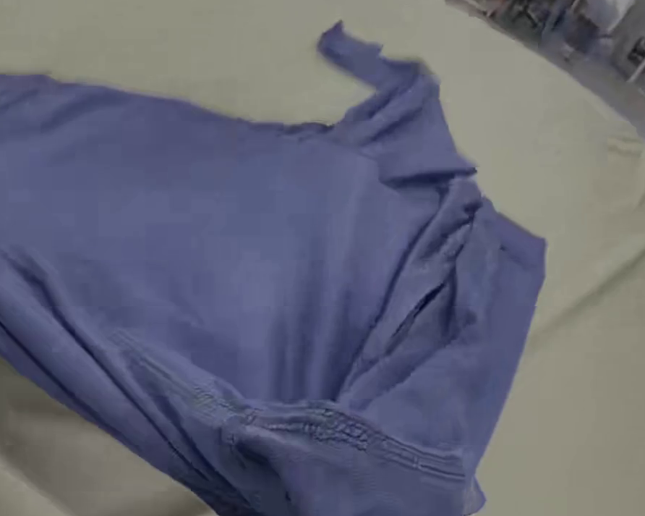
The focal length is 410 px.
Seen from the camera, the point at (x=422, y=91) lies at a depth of 49cm.
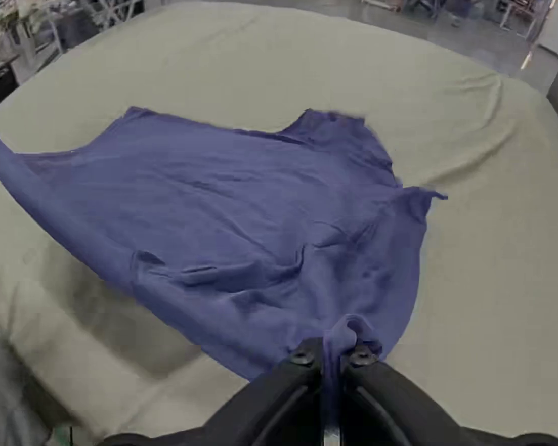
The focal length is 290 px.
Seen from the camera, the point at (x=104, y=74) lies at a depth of 70cm.
